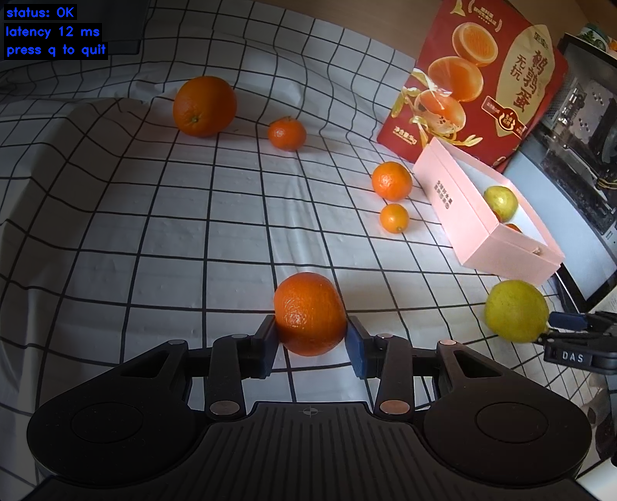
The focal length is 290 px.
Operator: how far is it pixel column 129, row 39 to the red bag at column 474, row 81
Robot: 46.1 cm
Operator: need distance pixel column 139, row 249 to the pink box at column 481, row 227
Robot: 31.6 cm
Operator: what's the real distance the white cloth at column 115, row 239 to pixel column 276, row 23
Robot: 37.2 cm
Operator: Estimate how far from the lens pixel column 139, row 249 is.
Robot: 17.3 cm
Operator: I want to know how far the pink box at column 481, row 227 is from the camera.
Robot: 26.6 cm
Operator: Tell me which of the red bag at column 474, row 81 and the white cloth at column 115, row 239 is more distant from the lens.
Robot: The red bag
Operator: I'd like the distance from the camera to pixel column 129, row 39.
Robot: 18.9 cm
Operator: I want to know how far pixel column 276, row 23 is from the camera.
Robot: 32.2 cm
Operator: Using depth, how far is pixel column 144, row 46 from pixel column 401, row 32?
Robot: 39.3 cm
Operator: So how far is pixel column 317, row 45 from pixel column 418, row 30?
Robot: 18.1 cm
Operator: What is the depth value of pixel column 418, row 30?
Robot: 34.9 cm
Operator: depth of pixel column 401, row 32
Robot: 35.2 cm
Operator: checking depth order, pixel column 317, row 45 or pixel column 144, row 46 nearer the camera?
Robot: Pixel column 144, row 46
